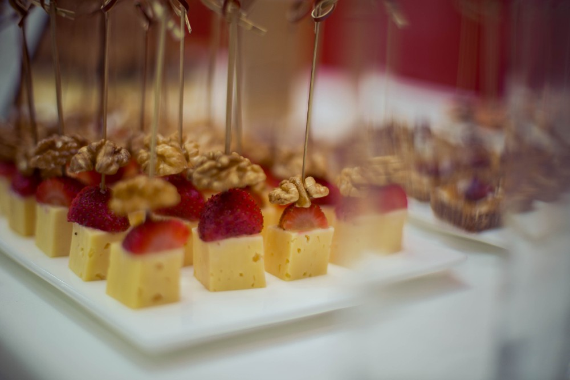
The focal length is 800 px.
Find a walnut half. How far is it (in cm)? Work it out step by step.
Location: (223, 171)
Opposite edges: (188, 169), (264, 173)
Apparent size = √((264 - 188)² + (173 - 169)²) = 76 px
Real size ≈ 2.8 cm
Distance = focal length × real size / apparent size = 800 × 2.8 / 76 = 29.5 cm
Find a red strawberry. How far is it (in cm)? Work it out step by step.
Location: (156, 236)
Opposite edges: (122, 242), (189, 230)
Apparent size = √((189 - 122)² + (242 - 230)²) = 68 px
Real size ≈ 2.3 cm
Distance = focal length × real size / apparent size = 800 × 2.3 / 68 = 27.1 cm
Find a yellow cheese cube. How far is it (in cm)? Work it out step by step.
Location: (144, 277)
Opposite edges: (108, 276), (179, 278)
Apparent size = √((179 - 108)² + (278 - 276)²) = 71 px
Real size ≈ 2.5 cm
Distance = focal length × real size / apparent size = 800 × 2.5 / 71 = 28.2 cm
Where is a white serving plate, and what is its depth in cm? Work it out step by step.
Location: (450, 229)
Opposite edges: (407, 209), (507, 245)
Apparent size = √((507 - 407)² + (245 - 209)²) = 106 px
Real size ≈ 4.9 cm
Distance = focal length × real size / apparent size = 800 × 4.9 / 106 = 37.0 cm
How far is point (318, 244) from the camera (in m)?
0.315
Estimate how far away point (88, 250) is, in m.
0.299
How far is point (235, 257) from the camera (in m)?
0.299
